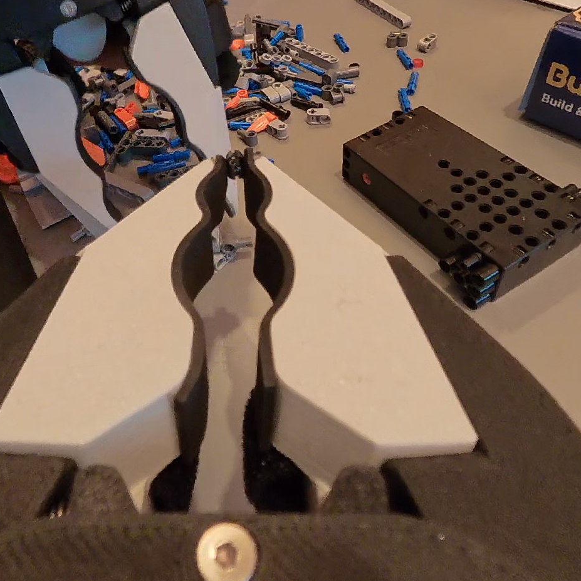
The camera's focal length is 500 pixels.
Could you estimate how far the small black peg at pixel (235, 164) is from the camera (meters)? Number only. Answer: 0.133
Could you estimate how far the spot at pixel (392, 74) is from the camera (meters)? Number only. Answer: 0.347
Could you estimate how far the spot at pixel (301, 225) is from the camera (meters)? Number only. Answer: 0.103
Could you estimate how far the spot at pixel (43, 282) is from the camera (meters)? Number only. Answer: 0.084
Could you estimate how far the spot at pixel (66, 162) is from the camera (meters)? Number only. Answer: 0.194
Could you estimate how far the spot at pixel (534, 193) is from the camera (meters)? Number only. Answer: 0.240
